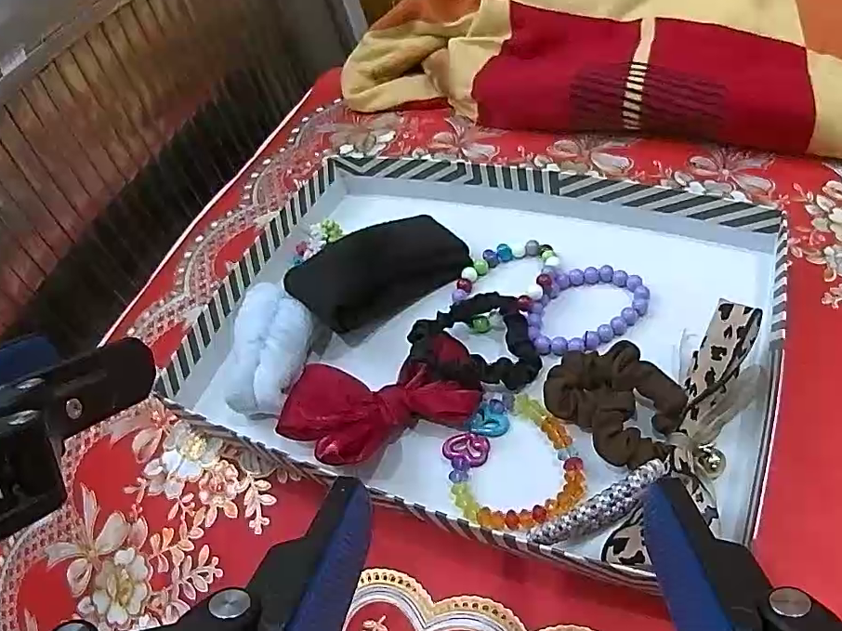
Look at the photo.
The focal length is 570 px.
Query: Toward the black scrunchie at column 475, row 371: must the red bow at column 331, row 408 shift left or right in the frame?
Result: right
Query: Where is the chevron-striped box at column 697, row 249 relative to the black scrunchie at column 475, row 371 in the image, left or right?
Result: right
Query: is the black scrunchie at column 475, row 371 too wide for a gripper opening of 3 cm?
Result: Yes
Query: Keeping the red bow at column 331, row 408 where it is, which way must the brown scrunchie at column 588, row 391 be moved to reach it, right or left?
Result: left
Query: Relative to where the chevron-striped box at column 697, row 249 is in the frame, is the red bow at column 331, row 408 up or down?
Result: down
Query: Which direction in the image, down or up, should the black scrunchie at column 475, row 371 be moved toward the chevron-striped box at column 697, row 249?
Result: up
